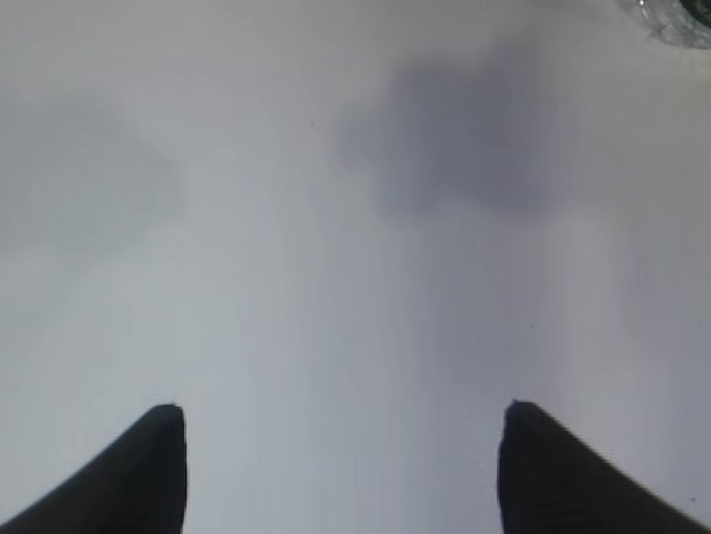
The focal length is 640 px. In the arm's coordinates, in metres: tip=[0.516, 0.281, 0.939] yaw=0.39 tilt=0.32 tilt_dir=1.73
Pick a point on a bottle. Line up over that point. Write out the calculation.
Bottle: pixel (699, 17)
Where the gripper would land: (308, 333)
Offset right in the image ≈ 0.151 m
Offset up in the image ≈ 0.128 m
Image right, in the arm's axes = (cos(yaw), sin(yaw)) = (cos(0.39), sin(0.39)) = (0.925, 0.380)
Image up, in the arm's axes = (-sin(yaw), cos(yaw)) = (-0.380, 0.925)
Move = offset right · image right + offset up · image up = 0.151 · (0.925, 0.380) + 0.128 · (-0.380, 0.925) = (0.091, 0.176) m
New position = tip + move = (0.516, 0.281) + (0.091, 0.176) = (0.607, 0.457) m
Distance to move = √(0.091² + 0.176²) = 0.198 m
Lined up to begin with (within 0.02 m)? 0.198 ≥ 0.02, so no
